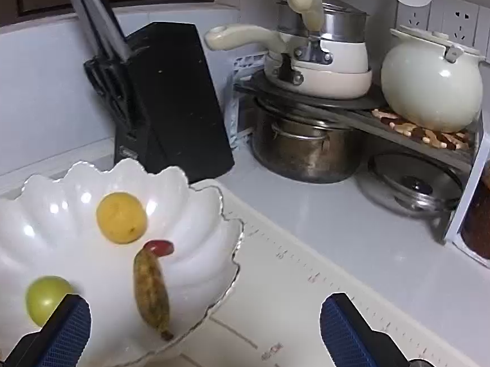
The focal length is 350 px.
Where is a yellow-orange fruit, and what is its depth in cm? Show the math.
Position in the image: (120, 217)
Edges: (121, 191), (121, 244)
Size in the image = 244 − 191 = 53 px
True size ≈ 5.8 cm
Depth = focal length × true size / size in the image = 350 × 5.8 / 53 = 38.3 cm
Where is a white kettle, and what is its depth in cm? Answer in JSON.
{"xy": [431, 86], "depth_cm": 36.0}
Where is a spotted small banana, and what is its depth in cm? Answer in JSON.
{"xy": [151, 287], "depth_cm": 30.3}
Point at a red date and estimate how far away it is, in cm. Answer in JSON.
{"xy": [159, 248], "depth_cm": 36.4}
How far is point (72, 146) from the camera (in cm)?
47.7
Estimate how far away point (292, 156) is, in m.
0.510
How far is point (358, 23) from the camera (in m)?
0.427
